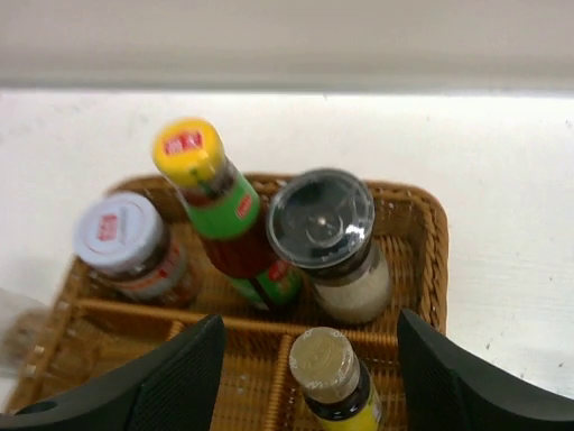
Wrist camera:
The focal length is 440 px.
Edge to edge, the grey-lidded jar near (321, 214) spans 4.9 centimetres.
